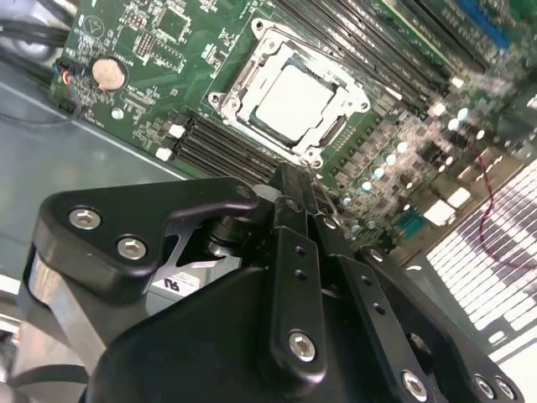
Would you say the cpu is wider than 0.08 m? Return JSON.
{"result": false}
